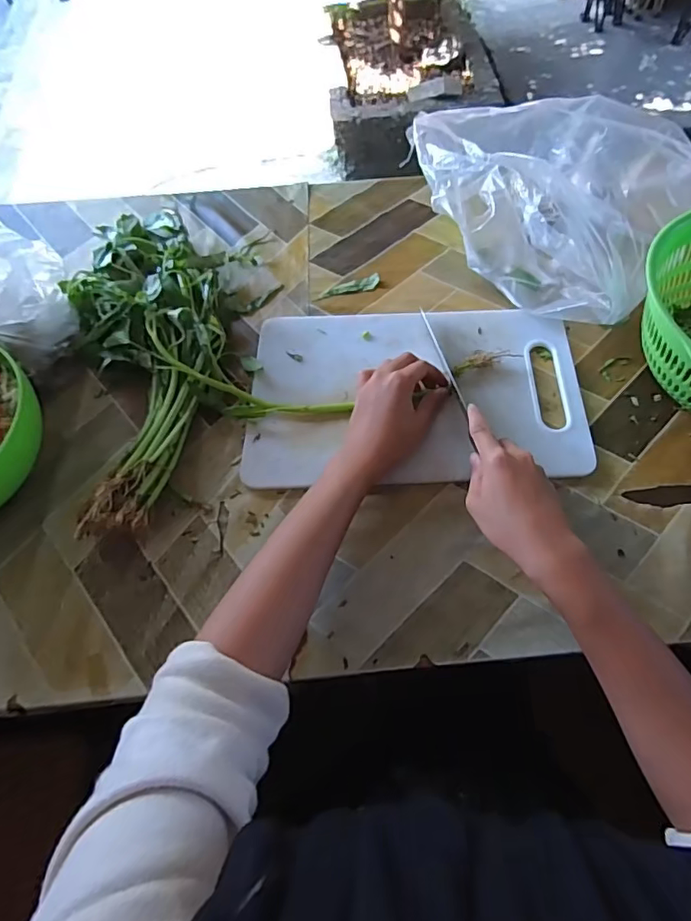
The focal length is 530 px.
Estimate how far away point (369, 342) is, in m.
0.529
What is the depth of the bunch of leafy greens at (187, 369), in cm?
53.5
